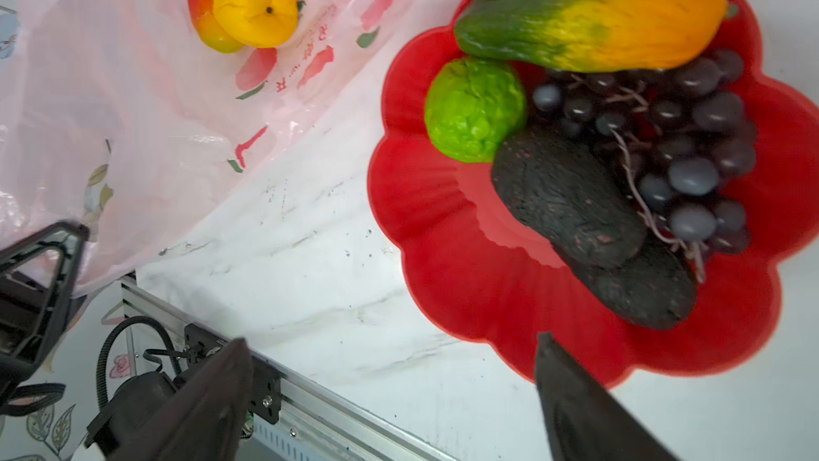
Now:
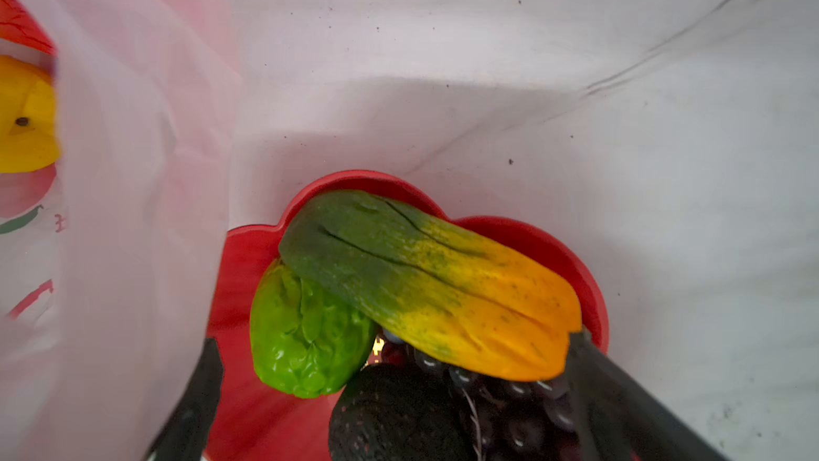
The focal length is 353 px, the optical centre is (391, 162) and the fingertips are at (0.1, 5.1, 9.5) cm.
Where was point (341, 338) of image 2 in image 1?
[501, 97]
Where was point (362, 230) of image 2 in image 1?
out of view
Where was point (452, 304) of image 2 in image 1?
out of view
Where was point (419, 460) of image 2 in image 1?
[572, 163]
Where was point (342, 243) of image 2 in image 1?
out of view
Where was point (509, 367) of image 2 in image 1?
[657, 30]
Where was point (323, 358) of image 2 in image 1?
[488, 108]
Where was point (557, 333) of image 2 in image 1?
out of view
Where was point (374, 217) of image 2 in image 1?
out of view
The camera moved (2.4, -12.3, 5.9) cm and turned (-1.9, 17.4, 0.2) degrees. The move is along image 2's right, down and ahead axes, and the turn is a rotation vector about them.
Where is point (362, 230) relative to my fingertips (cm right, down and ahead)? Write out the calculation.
In image 1: out of view, so can't triangulate
Estimated depth ≈ 14.4 cm
Right of the camera ≈ -1.2 cm
Down from the camera ≈ 2.6 cm
From the fingertips = (right, down, depth) - fingertips = (-1.2, 2.6, 14.4) - (0.1, 5.1, 9.5) = (-1.3, -2.5, 4.9) cm
Between the fingers? no
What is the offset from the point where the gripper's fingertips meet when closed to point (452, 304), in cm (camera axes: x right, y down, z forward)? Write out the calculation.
In image 1: out of view, so can't triangulate
Estimated depth ≈ 12.1 cm
Right of the camera ≈ 2.1 cm
Down from the camera ≈ 4.5 cm
From the fingertips = (right, down, depth) - fingertips = (2.1, 4.5, 12.1) - (0.1, 5.1, 9.5) = (2.0, -0.6, 2.6) cm
Between the fingers? no
